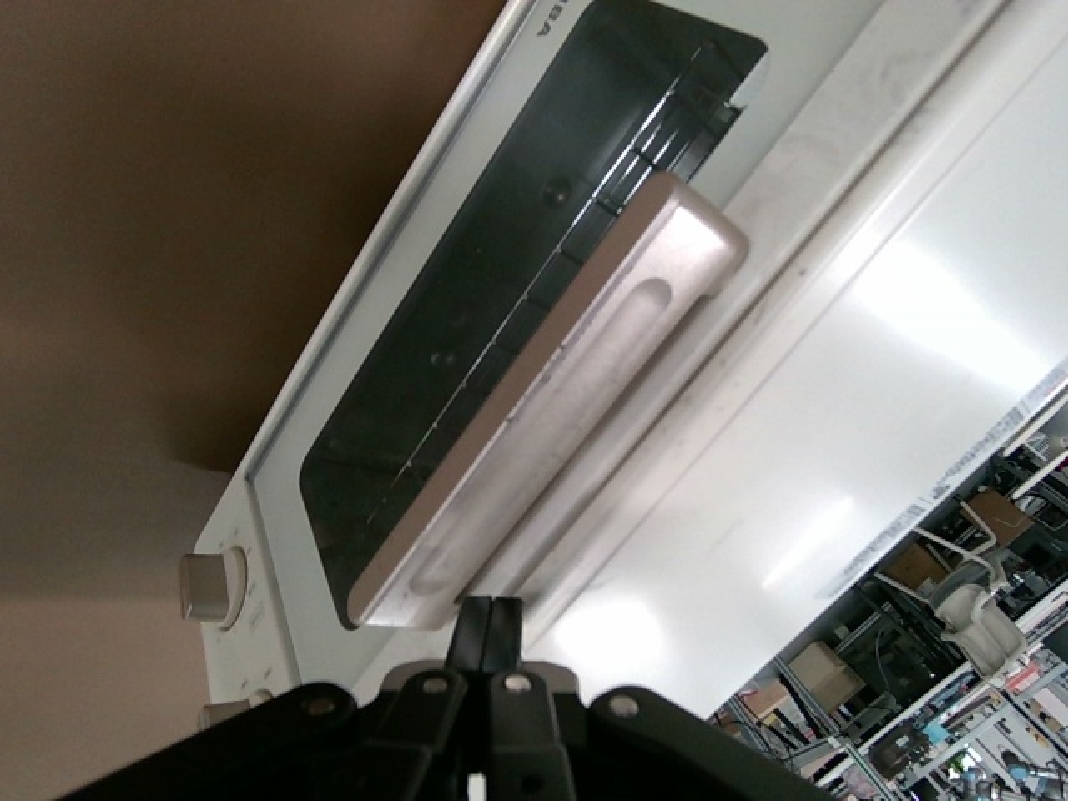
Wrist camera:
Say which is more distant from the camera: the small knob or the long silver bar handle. small knob
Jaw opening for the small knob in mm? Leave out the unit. 29
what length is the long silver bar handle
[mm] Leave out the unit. 132
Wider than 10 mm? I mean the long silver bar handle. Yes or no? yes
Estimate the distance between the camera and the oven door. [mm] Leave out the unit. 263
